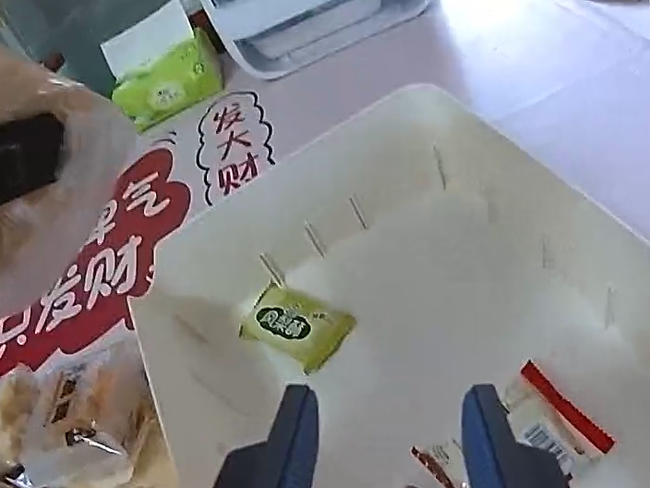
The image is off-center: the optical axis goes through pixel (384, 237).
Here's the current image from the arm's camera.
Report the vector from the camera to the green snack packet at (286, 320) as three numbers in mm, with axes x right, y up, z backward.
-67, -44, -367
